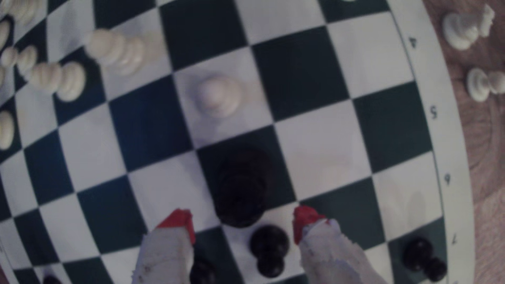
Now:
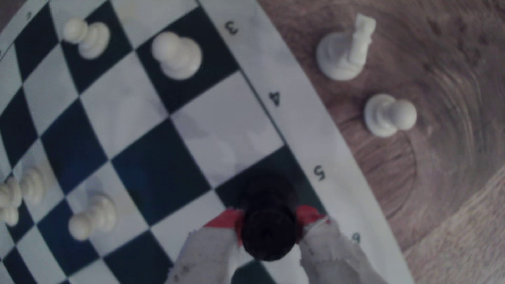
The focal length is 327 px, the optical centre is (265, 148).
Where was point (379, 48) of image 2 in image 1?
[478, 37]
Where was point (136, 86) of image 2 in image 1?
out of view
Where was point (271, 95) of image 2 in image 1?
[410, 38]
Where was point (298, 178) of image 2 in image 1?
[419, 111]
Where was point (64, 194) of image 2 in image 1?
[172, 70]
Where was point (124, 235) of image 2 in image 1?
[241, 126]
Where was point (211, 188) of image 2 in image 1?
[351, 98]
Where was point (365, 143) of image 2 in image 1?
[464, 101]
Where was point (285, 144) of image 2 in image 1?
[415, 80]
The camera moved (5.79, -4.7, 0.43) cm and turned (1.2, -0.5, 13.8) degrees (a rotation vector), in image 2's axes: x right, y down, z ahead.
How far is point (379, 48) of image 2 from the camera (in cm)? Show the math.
Same point in image 1: (478, 37)
Lens distortion: too large to triangulate
Depth ≈ 14.0 cm
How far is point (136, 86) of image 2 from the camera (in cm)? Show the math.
Same point in image 1: out of view, so can't triangulate
Depth ≈ 13.8 cm
